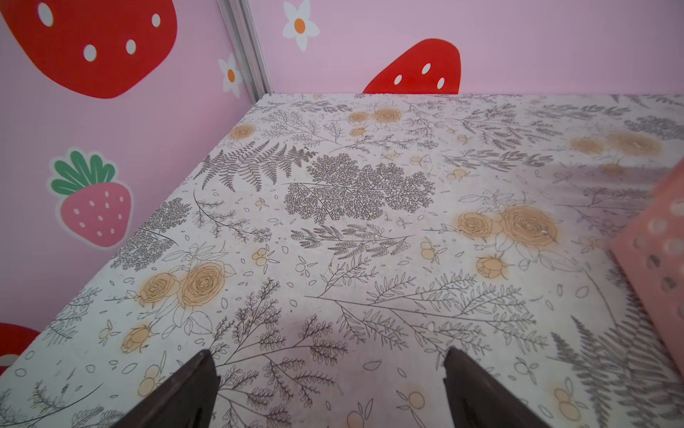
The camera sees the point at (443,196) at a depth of 23.0 cm.
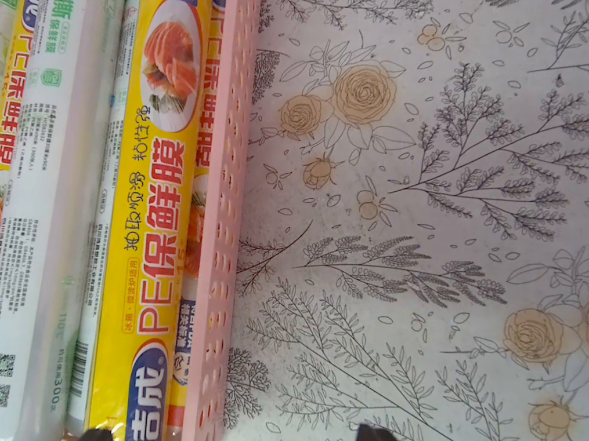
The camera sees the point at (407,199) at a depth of 24.9 cm.
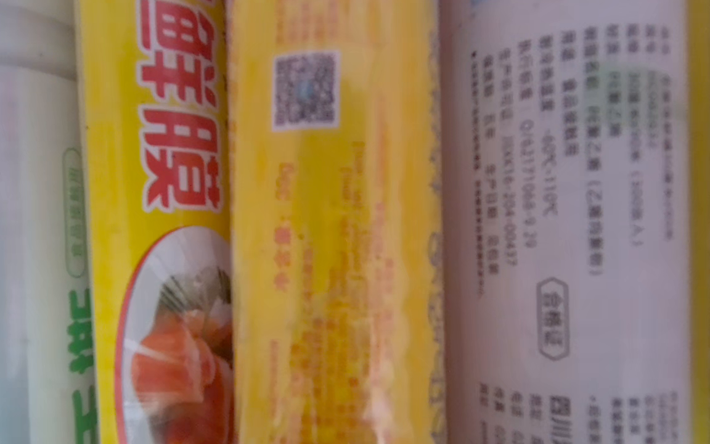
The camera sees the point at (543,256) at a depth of 7.4 cm.
